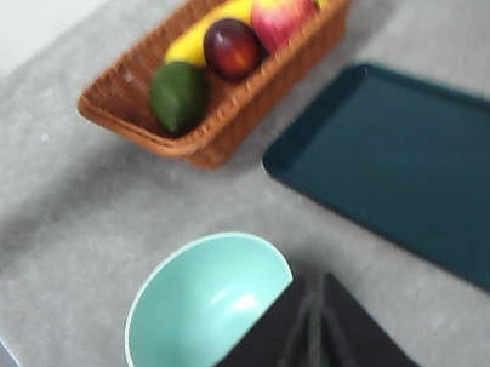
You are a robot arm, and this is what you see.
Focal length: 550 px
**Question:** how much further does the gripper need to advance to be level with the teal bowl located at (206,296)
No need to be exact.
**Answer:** 25 cm in the pointing direction.

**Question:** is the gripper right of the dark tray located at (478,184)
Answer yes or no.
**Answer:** No

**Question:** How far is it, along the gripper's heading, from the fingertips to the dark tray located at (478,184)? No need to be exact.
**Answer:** Around 29 cm forward.

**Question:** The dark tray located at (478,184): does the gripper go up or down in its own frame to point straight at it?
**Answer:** Shift down.

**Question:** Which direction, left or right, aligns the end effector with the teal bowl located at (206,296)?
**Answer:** The answer is left.

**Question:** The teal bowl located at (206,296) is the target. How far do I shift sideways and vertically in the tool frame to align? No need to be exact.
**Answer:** It's 8 cm left and 17 cm down.

